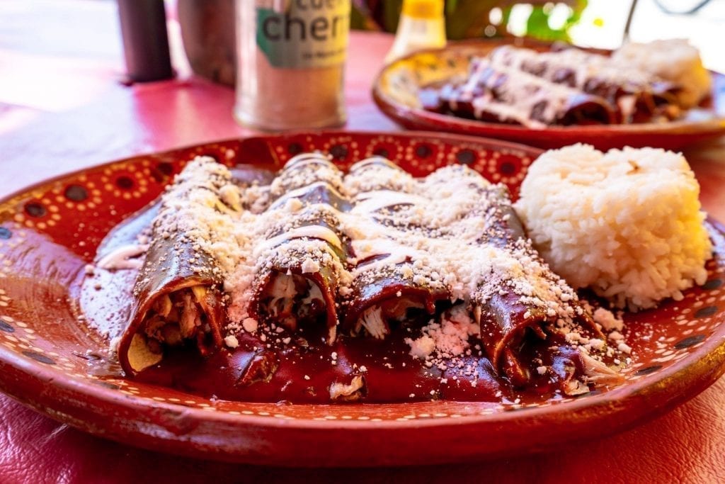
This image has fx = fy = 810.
**To pick up the pile of steamed rice @ (618, 221), how wide is it across? Reply in plain English.**
The real width of the pile of steamed rice @ (618, 221) is roughly 0.078 m.

**Compute the depth of the rolled tortilla @ (183, 270) in camera coordinates. Reply in plain English.**
The rolled tortilla @ (183, 270) has a depth from the camera of 0.280 m.

